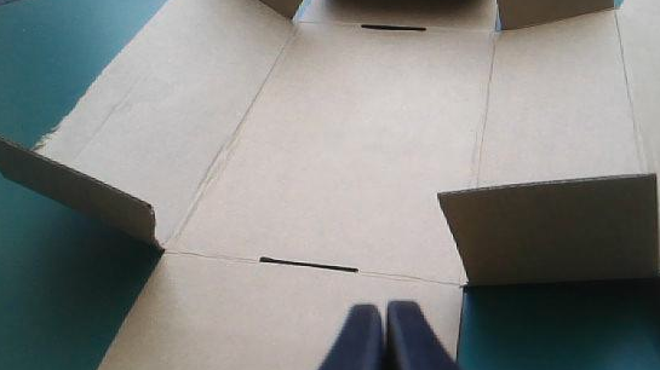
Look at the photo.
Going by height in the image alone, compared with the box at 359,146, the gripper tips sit lower.
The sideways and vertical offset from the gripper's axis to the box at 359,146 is 0.011 m left and 0.049 m down.
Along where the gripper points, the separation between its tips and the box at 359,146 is 0.301 m.
